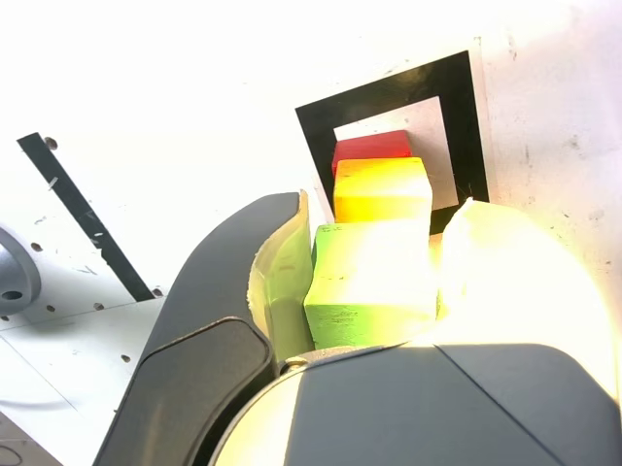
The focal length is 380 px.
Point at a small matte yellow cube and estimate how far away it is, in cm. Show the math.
Pixel: (376, 189)
Edge pixels: (334, 190), (430, 189)
Apparent size = √((430 - 334)² + (190 - 189)²) = 96 px
Actual size ≈ 4.0 cm
Distance = focal length · actual size / apparent size = 380 · 4.0 / 96 = 15.8 cm
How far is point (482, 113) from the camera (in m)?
0.211
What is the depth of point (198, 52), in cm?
21.4
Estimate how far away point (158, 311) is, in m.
0.328
